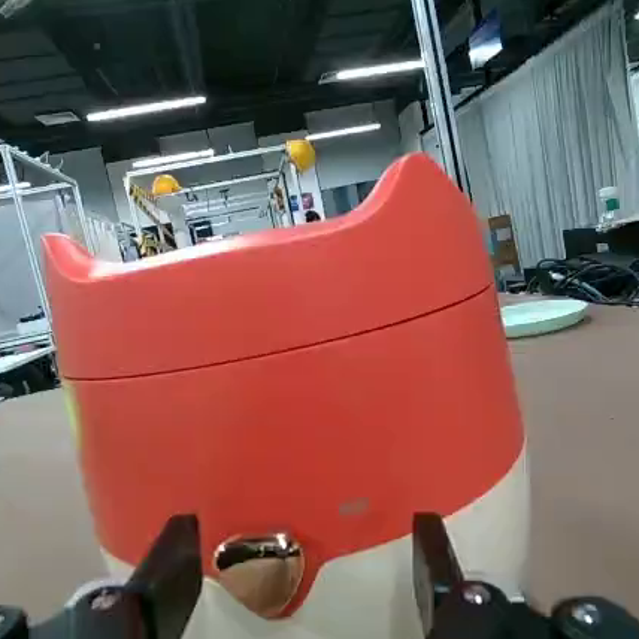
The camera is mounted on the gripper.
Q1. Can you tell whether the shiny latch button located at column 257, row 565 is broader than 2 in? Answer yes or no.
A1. no

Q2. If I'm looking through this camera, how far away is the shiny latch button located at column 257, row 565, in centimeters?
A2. 16.1

